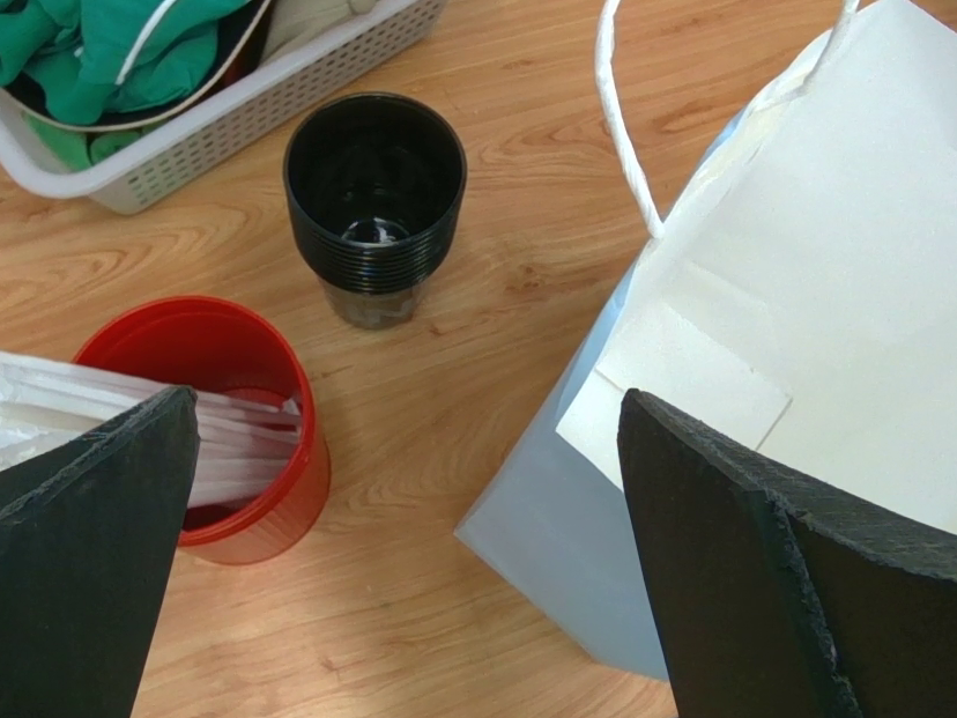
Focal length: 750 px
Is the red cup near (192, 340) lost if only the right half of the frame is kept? yes
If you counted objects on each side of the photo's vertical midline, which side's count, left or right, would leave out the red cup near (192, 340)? right
